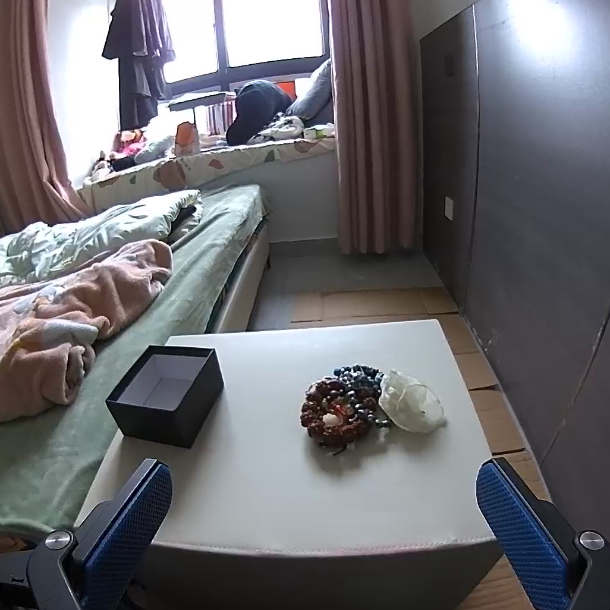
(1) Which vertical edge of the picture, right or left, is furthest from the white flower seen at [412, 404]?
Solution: left
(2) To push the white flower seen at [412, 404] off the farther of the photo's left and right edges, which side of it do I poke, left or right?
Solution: right
